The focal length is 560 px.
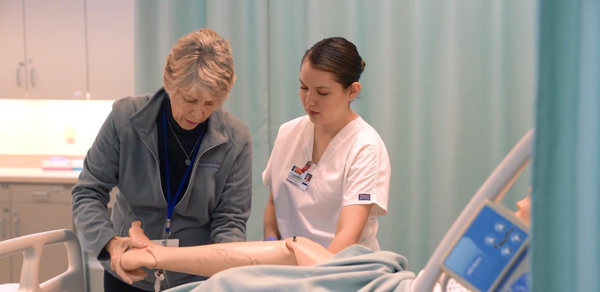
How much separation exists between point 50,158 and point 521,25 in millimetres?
3215

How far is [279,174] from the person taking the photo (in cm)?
201

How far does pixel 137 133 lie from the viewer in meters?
1.72

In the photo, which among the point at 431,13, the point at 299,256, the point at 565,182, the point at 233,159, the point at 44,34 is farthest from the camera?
the point at 44,34

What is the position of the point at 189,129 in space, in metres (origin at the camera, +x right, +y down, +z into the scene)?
(-0.35, -0.05, 1.77)

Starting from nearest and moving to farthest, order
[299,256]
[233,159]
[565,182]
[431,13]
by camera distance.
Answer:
1. [565,182]
2. [299,256]
3. [233,159]
4. [431,13]

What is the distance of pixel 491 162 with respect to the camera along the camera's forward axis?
122 inches

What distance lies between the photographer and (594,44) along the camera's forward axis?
2.21 feet

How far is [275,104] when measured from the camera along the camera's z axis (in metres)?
3.30

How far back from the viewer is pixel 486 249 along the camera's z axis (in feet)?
3.16

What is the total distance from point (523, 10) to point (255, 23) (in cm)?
148

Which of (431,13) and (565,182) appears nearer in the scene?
(565,182)

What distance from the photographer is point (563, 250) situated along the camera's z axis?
0.70 m

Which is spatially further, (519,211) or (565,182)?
(519,211)

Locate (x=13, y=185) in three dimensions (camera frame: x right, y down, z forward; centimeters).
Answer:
(-179, 24, 353)

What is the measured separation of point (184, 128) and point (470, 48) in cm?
190

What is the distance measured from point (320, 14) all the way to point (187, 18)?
2.59 feet

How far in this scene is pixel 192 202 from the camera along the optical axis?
1783 millimetres

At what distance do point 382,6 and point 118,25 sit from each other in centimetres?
191

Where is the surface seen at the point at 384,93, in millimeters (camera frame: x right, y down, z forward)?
(475, -293, 3160)

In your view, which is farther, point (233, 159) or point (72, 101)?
point (72, 101)

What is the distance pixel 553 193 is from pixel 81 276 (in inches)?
62.2

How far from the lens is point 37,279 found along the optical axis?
1.62 meters
